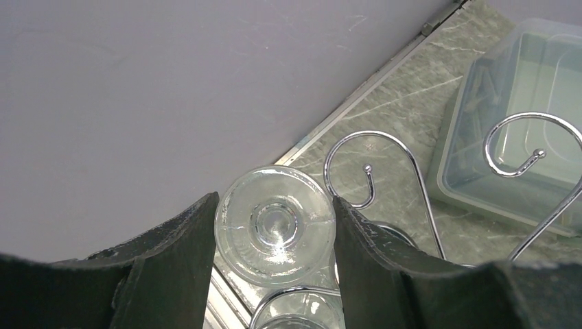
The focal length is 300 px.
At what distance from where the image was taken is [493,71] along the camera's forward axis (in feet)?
1.189

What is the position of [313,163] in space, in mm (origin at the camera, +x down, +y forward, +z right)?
(-5, 530, 41)

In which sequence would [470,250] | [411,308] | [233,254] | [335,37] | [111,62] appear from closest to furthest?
[411,308] < [233,254] < [111,62] < [335,37] < [470,250]

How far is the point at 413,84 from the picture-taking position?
54.5 cm

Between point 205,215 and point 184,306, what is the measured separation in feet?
0.110

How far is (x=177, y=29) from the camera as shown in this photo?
0.203 metres

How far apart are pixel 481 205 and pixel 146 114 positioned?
1.313 feet

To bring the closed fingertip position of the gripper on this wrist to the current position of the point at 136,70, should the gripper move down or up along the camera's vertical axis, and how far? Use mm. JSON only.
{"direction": "up", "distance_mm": 84}

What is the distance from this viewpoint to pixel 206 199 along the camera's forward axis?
13.1 centimetres

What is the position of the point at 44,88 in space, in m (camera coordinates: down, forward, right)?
(-0.045, 0.170, -0.143)

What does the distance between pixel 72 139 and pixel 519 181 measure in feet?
1.334

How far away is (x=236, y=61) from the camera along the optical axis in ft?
0.880

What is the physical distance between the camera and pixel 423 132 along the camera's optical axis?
0.523 m

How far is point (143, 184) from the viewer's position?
0.314 meters

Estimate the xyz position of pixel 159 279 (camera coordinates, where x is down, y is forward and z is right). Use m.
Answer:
(0.029, 0.075, -0.033)

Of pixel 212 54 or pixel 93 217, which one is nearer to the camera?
pixel 212 54

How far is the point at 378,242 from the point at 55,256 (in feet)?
1.154

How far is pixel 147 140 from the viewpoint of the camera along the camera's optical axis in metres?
0.267

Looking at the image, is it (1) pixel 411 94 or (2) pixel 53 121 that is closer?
(2) pixel 53 121

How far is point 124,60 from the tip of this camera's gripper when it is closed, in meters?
0.141

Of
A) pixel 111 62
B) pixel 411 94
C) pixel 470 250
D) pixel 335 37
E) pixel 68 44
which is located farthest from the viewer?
pixel 411 94

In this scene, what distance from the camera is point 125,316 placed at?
0.063 m

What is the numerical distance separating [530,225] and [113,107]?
1.566ft

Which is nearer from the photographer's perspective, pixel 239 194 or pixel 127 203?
pixel 239 194

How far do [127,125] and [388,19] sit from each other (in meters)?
0.387

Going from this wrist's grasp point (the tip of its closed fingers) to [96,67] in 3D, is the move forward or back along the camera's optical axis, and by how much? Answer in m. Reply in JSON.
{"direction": "forward", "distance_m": 0.033}

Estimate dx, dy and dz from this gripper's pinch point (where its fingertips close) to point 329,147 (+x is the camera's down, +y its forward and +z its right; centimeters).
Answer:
(-5.1, 38.5, 7.6)
